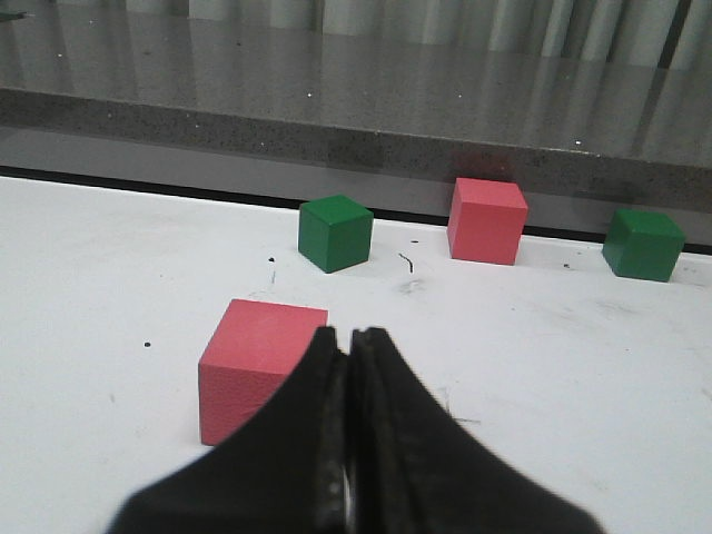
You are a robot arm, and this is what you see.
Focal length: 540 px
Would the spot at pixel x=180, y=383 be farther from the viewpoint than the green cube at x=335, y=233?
no

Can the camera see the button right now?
no

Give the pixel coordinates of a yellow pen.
This image doesn't seem to have a yellow pen in it.

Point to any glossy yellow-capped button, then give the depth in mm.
This photo doesn't show any glossy yellow-capped button.

